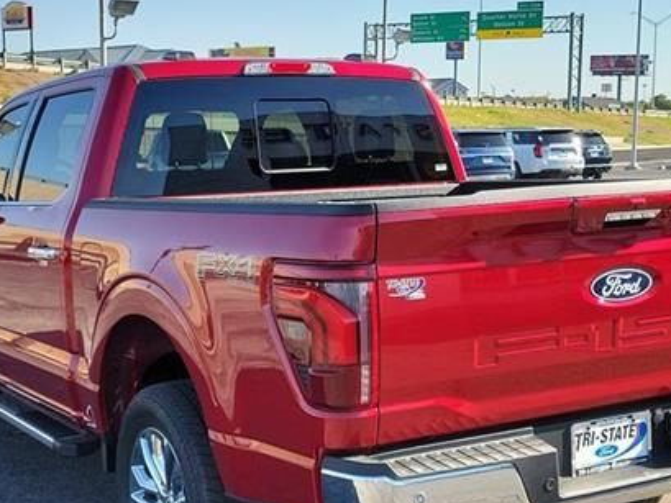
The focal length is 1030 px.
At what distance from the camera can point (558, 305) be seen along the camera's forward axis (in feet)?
10.3

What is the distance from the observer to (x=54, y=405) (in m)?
4.75

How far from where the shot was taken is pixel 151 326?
3.92 meters

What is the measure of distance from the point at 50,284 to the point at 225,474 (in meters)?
1.69

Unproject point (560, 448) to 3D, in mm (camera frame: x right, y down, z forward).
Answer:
(708, 620, 3214)

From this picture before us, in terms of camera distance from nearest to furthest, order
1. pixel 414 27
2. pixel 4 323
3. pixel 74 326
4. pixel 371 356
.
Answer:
pixel 371 356 < pixel 74 326 < pixel 4 323 < pixel 414 27

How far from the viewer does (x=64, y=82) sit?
16.3 feet

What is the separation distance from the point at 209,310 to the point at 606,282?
1.26 meters

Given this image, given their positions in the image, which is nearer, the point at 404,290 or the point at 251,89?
the point at 404,290

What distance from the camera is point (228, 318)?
10.5ft

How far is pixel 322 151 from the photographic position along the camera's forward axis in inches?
196

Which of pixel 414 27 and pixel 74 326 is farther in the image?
pixel 414 27

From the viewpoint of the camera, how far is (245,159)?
4756 mm

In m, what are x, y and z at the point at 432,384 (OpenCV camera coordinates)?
(0.28, 0.38, 2.97)

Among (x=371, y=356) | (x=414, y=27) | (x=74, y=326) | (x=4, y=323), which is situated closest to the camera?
(x=371, y=356)

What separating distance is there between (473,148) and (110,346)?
22.5 meters

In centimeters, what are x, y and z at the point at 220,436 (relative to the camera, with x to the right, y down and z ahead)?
(-37, 60, 331)

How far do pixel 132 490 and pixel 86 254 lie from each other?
97 centimetres

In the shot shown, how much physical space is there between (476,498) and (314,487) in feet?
1.53

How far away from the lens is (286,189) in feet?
15.8

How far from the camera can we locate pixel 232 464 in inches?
128

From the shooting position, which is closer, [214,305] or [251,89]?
[214,305]

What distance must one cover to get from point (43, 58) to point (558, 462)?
269 feet
